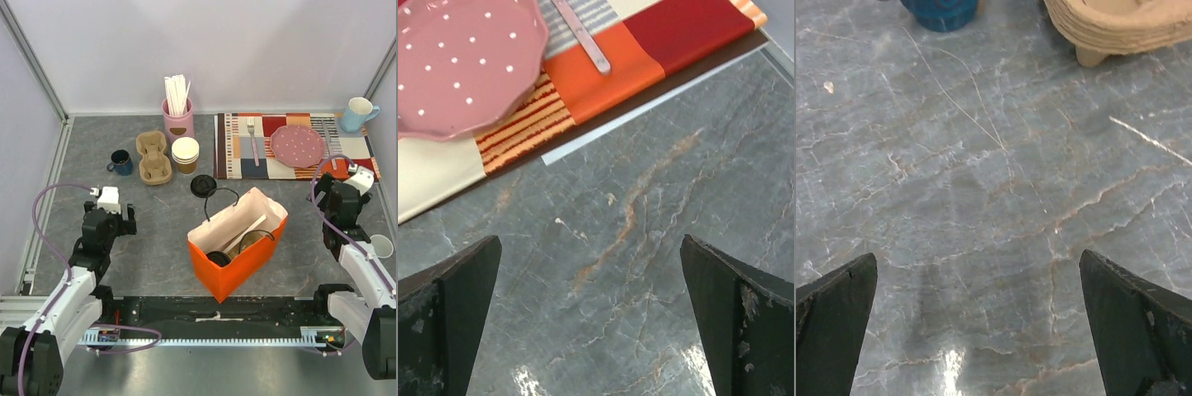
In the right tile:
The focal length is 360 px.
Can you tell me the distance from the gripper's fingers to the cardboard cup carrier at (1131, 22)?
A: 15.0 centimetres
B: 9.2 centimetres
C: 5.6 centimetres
A: 15.0 centimetres

